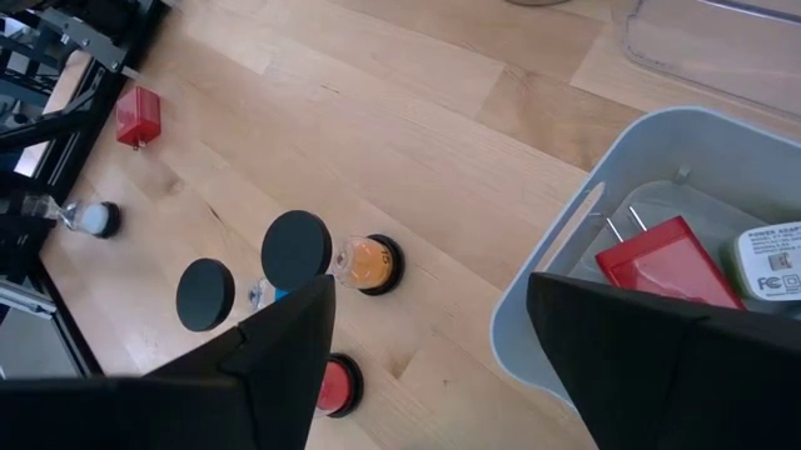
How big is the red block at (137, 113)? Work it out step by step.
True size ≈ 7.2 cm
Endpoints: (136, 86), (139, 147)
Size in pixels = √((139 - 136)² + (147 - 86)²) = 61 px
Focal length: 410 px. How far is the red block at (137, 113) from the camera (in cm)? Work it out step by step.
Depth = focal length × true size / size in pixels = 410 × 7.2 / 61 = 48.4 cm
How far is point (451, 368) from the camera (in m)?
0.272
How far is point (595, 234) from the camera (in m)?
0.241
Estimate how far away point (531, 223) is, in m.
0.265
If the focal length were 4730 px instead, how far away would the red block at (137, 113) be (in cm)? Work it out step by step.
Depth = focal length × true size / size in pixels = 4730 × 7.2 / 61 = 558.3 cm
